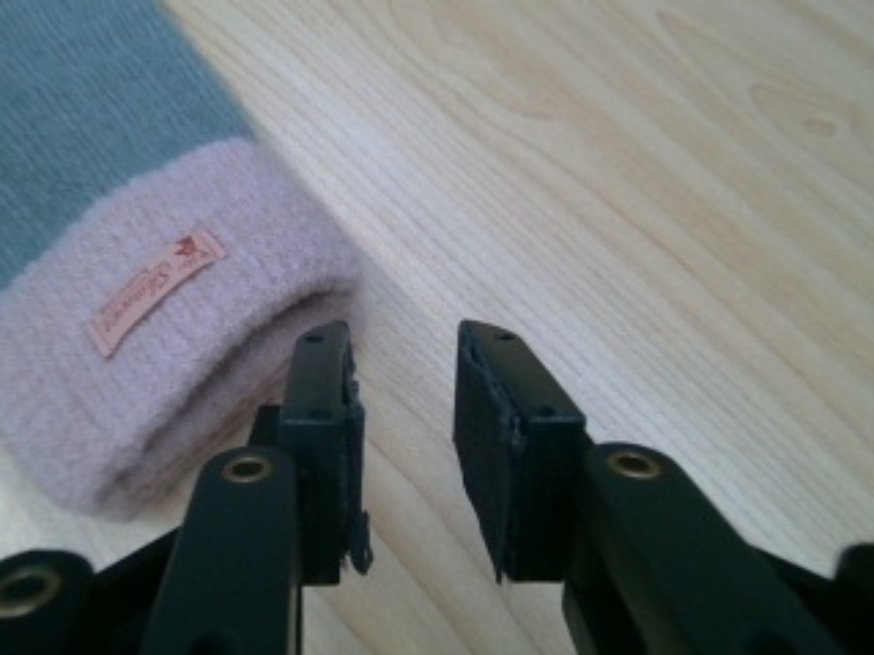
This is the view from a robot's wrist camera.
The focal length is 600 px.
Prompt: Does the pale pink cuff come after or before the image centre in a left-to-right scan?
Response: before

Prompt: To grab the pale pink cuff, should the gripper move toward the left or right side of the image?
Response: left

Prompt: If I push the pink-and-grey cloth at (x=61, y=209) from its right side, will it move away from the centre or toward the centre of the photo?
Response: away from the centre

